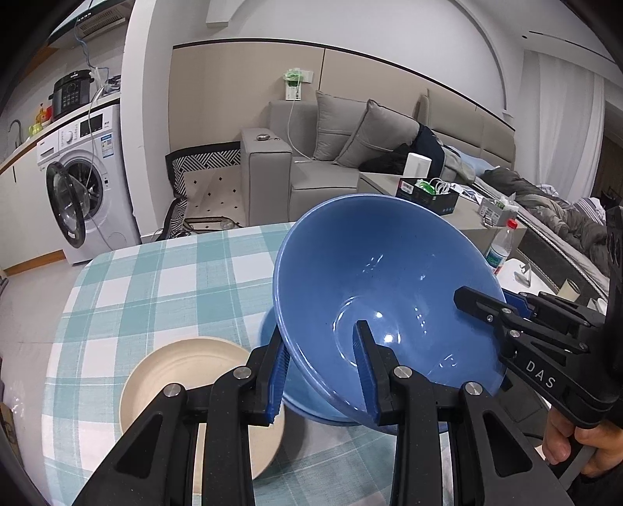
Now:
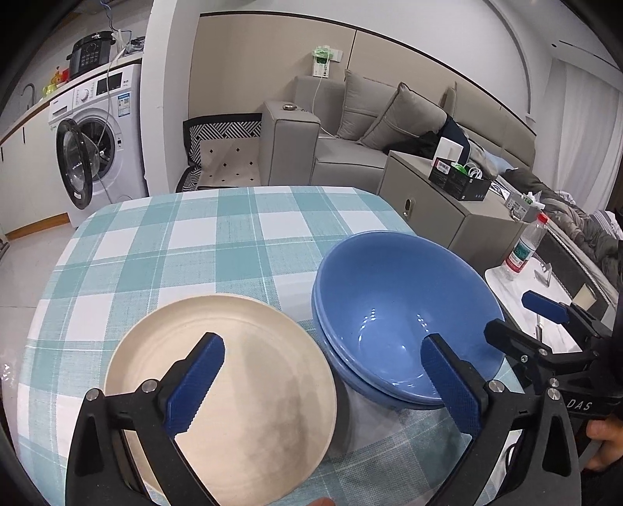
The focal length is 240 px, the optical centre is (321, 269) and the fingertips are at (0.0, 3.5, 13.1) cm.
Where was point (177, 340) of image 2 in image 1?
[170, 375]
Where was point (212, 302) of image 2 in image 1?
[195, 343]
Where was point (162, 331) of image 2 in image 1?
[158, 368]
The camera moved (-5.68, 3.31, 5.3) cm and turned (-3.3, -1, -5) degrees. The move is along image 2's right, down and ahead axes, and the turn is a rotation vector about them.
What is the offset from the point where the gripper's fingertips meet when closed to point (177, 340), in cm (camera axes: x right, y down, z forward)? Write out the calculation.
Same point in image 1: (170, 375)
Lens distortion: too large to triangulate
Estimated depth ≈ 19.9 cm
Right of the camera ≈ -14.4 cm
Down from the camera ≈ 7.1 cm
From the fingertips = (right, down, depth) - fingertips = (-14.4, 7.1, 19.9) - (0.0, 3.5, 13.1) = (-14.4, 3.6, 6.8) cm
Would closing now pinch that exact spot? no
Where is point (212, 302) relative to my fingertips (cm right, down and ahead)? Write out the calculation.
Same point in image 1: (195, 343)
Lens distortion: too large to triangulate
Estimated depth ≈ 22.4 cm
Right of the camera ≈ -11.2 cm
Down from the camera ≈ 3.3 cm
From the fingertips = (right, down, depth) - fingertips = (-11.2, 3.3, 22.4) - (0.0, 3.5, 13.1) = (-11.2, -0.2, 9.3) cm
Would closing now pinch that exact spot? no
